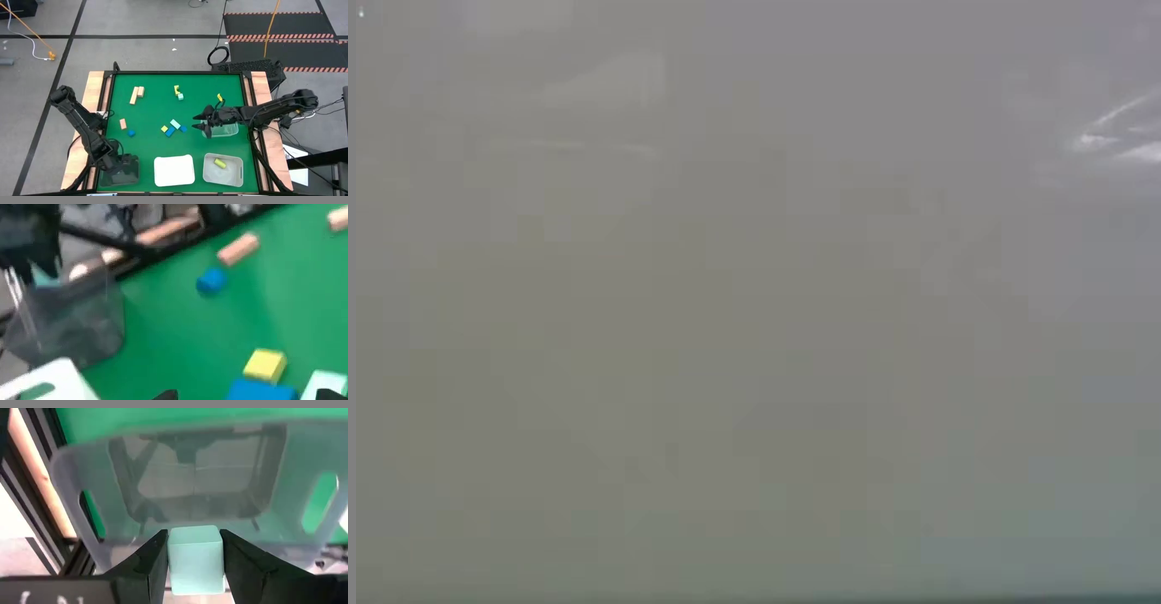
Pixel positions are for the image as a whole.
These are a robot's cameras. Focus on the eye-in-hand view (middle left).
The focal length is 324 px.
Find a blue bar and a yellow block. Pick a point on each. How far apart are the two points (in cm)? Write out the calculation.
Blue bar: at (262, 398), depth ≈ 28.3 cm
Yellow block: at (265, 365), depth ≈ 30.5 cm
Difference in the image plane ≈ 2.8 cm
Depth difference = 30.5 - 28.3 = 2.2 cm
Straight-line distance = sqrt(difference in the image plane^2 + depth difference^2) = sqrt(2.8^2 + 2.2^2) = 3.6 cm
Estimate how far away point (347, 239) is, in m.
0.420
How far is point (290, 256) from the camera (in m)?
0.443
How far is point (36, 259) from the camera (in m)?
0.404
